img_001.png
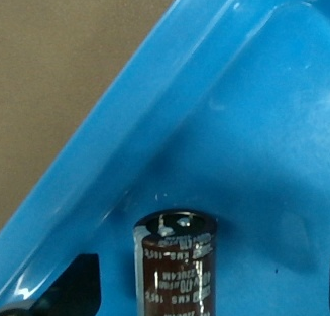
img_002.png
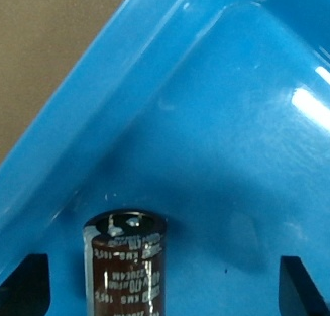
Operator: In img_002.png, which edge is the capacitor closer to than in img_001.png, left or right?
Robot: left
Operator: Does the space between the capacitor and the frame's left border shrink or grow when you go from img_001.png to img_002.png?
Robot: shrink
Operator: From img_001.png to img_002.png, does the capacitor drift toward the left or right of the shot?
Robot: left
